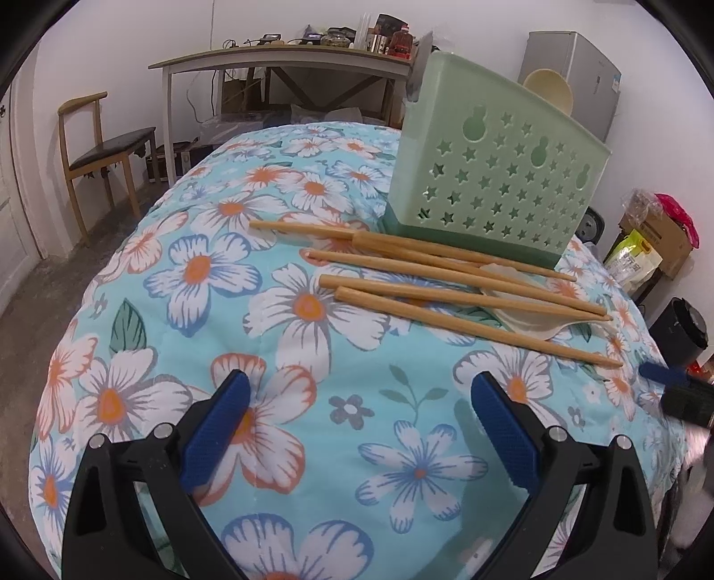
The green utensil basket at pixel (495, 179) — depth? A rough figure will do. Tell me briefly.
Estimated at 16 cm.
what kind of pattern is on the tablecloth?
it has a floral pattern, with big white, orange and blue flowers on a light blue background.
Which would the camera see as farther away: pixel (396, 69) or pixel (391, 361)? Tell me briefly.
Pixel (396, 69) is more distant.
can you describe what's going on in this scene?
a gripper with dark blue pads is reaching over a round table covered in a flowery cloth. several wooden sticks and a pale spoon lie in front of a green plastic basket. behind it there's a chair, another table with clutter on it, and a grey cabinet or fridge against white walls.
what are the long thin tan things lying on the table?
they look like wooden chopsticks.
